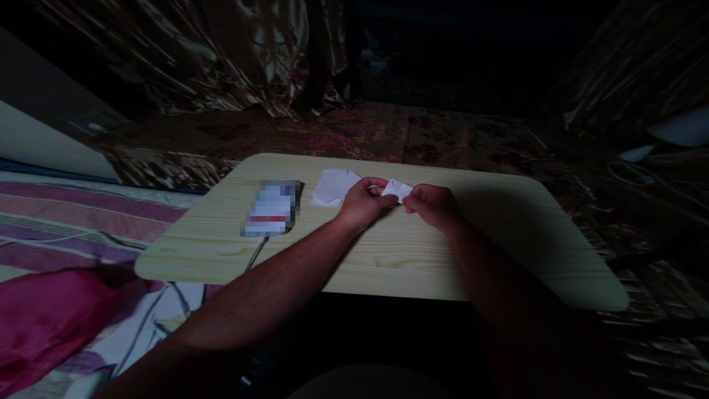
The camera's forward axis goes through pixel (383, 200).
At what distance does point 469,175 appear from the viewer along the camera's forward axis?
0.464 metres

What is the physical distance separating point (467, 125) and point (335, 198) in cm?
115.4

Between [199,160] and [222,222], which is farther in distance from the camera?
[199,160]

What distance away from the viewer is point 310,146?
0.810 metres

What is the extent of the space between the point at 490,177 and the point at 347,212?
40.7cm

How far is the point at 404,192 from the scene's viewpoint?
0.308 metres

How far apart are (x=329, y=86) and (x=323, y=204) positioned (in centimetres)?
103.7

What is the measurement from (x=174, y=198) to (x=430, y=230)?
1.037 m

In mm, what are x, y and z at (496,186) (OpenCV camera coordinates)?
(275, -46, 428)

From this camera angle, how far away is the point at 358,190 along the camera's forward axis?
0.292m

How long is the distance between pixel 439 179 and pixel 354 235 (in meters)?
0.271

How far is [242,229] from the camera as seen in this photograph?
0.301m

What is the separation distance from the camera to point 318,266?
237mm

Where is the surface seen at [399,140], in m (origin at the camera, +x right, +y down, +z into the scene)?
(0.080, -0.417, 0.911)

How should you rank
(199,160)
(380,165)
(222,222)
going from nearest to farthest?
(222,222) < (380,165) < (199,160)

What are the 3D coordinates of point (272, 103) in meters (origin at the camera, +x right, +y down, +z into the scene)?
(-0.577, -0.666, 0.906)

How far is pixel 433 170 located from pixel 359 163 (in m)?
0.198

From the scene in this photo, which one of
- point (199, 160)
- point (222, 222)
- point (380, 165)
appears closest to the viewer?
point (222, 222)

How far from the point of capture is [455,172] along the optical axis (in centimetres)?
47.0

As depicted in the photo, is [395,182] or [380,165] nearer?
[395,182]

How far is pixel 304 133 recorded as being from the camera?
2.898ft

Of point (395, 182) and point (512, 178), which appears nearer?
point (395, 182)

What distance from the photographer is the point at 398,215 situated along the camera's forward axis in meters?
0.359
